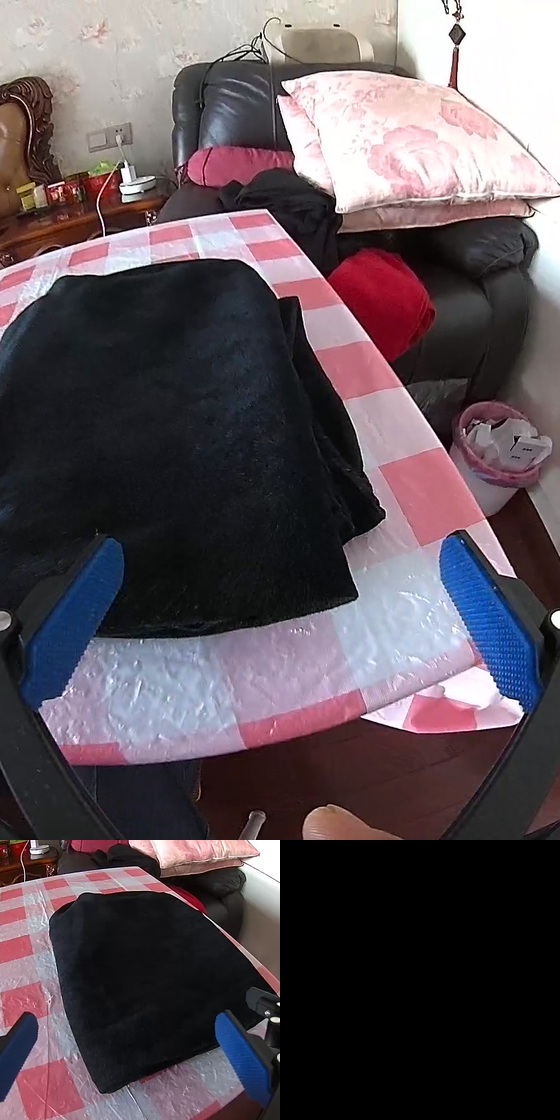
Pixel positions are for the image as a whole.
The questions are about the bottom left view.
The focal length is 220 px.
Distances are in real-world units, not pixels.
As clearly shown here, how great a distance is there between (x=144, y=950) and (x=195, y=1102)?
7.31 inches

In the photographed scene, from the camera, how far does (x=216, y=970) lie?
0.25 m

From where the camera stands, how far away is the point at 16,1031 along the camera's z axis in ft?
0.29

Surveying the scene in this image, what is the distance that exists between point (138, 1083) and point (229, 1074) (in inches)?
3.97

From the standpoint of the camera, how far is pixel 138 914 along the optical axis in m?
0.31

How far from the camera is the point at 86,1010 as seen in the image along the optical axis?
7.81 inches

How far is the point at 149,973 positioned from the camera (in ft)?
0.79

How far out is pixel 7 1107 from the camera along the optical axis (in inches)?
6.06

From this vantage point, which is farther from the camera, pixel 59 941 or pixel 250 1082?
pixel 59 941

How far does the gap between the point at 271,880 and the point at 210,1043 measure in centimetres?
98.4

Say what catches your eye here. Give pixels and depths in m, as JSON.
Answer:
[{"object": "nightstand", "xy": [5, 870], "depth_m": 0.863}]

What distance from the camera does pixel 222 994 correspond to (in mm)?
229

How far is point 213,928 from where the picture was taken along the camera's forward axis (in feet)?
0.99

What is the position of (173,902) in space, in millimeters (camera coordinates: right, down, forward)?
(58, -132, 350)

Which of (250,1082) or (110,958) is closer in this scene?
(250,1082)

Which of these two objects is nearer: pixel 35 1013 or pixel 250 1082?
pixel 250 1082

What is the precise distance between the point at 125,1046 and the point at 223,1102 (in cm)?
12.5

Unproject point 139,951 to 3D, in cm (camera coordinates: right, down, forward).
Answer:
(0.0, -3.4, 26.2)
